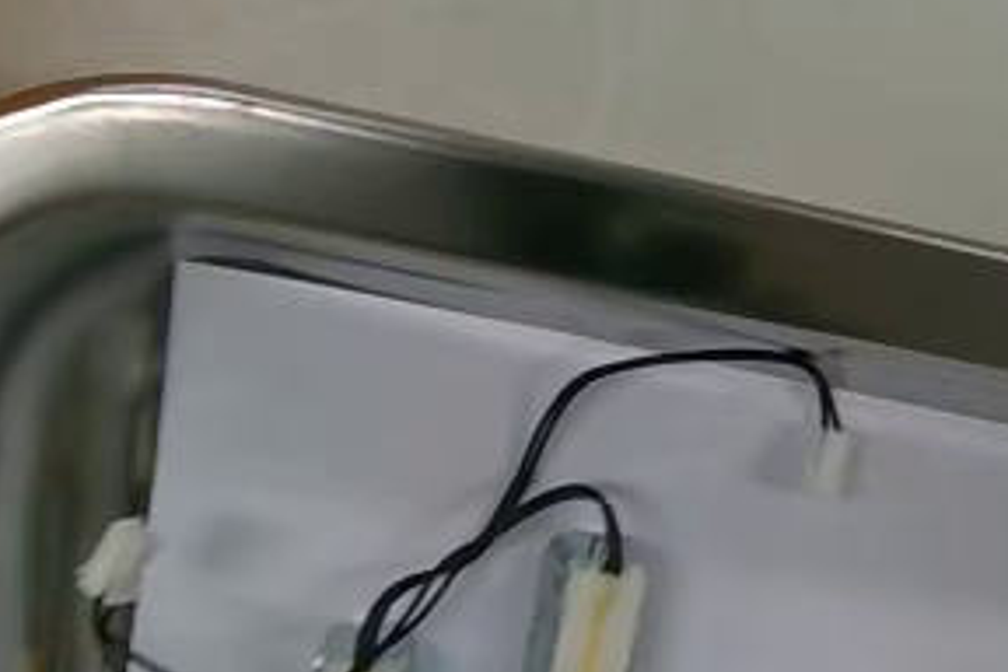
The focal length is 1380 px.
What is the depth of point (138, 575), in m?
0.166
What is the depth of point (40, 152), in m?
0.126
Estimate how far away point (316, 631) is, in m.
0.170
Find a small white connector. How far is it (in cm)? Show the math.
Pixel: (113, 572)
Endpoints: (98, 604), (132, 519)
Apparent size = sqrt((132 - 98)^2 + (604 - 519)^2) = 92 px
Real size ≈ 1.1 cm
Distance = focal length * real size / apparent size = 1380 * 1.1 / 92 = 16.5 cm
